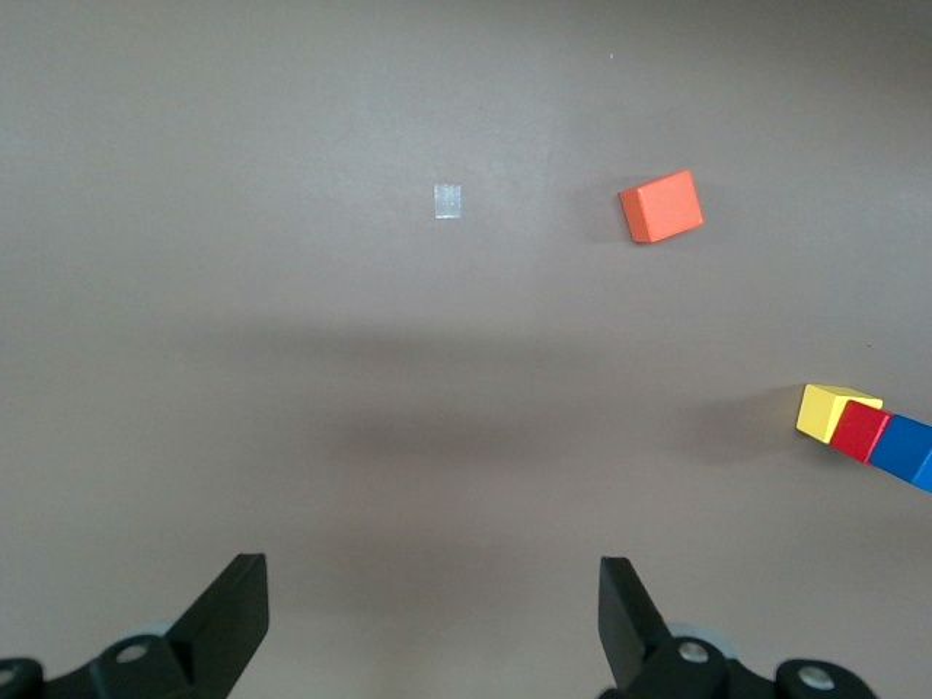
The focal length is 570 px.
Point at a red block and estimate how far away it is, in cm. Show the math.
Pixel: (862, 423)
Opposite edges: (847, 453), (870, 406)
Size in the image = √((870 - 847)² + (453 - 406)²) = 52 px
Physical size ≈ 4.9 cm
Depth = focal length · physical size / size in the image = 570 · 4.9 / 52 = 53.7 cm
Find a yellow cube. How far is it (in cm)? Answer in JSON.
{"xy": [823, 401], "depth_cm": 55.6}
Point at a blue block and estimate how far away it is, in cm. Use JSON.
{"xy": [905, 447], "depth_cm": 47.0}
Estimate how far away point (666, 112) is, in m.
0.516
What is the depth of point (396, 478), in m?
0.570
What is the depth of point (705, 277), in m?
0.551
